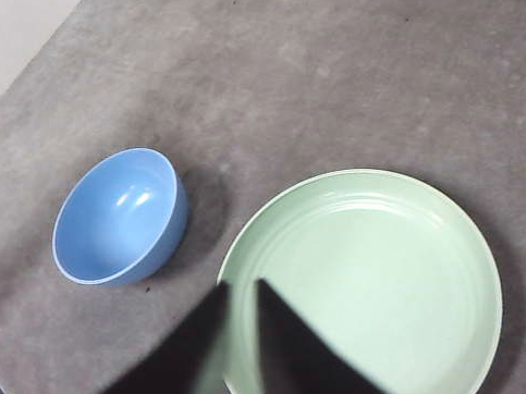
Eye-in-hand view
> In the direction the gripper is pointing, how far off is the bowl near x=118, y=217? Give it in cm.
34.6 cm
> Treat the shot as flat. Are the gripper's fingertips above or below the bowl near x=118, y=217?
below
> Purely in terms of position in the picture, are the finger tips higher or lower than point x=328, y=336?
higher
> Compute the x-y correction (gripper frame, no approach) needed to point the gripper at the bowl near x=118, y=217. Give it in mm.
left 124 mm, then down 145 mm
